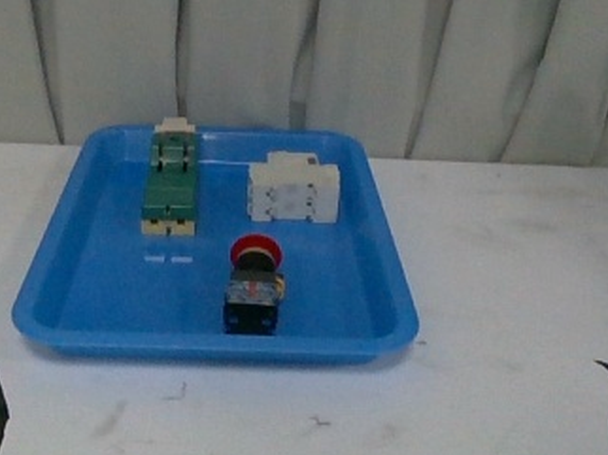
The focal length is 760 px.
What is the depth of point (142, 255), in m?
0.592
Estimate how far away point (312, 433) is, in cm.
44.3
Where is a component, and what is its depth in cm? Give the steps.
Position in the image: (291, 187)
Endpoints: (250, 186), (338, 186)
Apparent size = 338 - 250 = 88 px
Physical size ≈ 7.4 cm
Depth = focal length * physical size / apparent size = 760 * 7.4 / 88 = 63.9 cm
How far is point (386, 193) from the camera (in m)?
0.693
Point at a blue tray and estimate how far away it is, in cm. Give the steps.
Position in the image: (110, 291)
Endpoints: (44, 238), (395, 250)
Apparent size = sqrt((395 - 44)^2 + (250 - 238)^2) = 351 px
Physical size ≈ 25.7 cm
Depth = focal length * physical size / apparent size = 760 * 25.7 / 351 = 55.6 cm
